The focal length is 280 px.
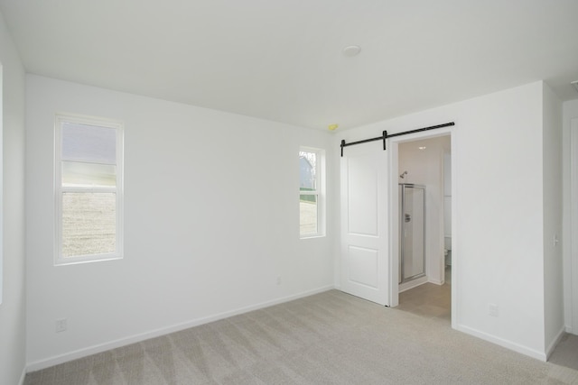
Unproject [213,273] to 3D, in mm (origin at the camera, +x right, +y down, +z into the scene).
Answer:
(-932, 1005, 3488)

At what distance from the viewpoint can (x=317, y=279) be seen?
452 cm

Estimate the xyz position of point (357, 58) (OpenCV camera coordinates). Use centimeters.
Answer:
(54, -107, 225)

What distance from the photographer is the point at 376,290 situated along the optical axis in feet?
13.4

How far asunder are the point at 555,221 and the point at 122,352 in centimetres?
461

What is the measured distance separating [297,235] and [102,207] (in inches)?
99.9

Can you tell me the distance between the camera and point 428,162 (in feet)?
16.8

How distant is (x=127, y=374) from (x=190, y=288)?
1022 millimetres

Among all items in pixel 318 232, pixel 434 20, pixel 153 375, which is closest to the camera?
pixel 434 20

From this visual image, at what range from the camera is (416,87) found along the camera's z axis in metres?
2.84

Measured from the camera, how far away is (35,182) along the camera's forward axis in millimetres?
2506

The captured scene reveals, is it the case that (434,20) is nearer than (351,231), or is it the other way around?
(434,20)

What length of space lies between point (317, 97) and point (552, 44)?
1922 mm

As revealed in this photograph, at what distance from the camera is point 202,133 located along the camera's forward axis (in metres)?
3.43

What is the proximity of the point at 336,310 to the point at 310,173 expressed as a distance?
2.13 m

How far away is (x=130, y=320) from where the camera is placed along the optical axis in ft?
9.60

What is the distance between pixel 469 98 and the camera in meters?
3.12

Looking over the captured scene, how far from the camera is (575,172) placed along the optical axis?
3.13m

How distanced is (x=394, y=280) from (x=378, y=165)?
1.65 m

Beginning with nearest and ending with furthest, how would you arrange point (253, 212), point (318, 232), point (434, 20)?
point (434, 20), point (253, 212), point (318, 232)

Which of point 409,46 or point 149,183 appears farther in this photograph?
point 149,183

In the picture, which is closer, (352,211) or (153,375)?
(153,375)

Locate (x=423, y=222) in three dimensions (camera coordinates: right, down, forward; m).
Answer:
(2.43, 0.54, 5.12)
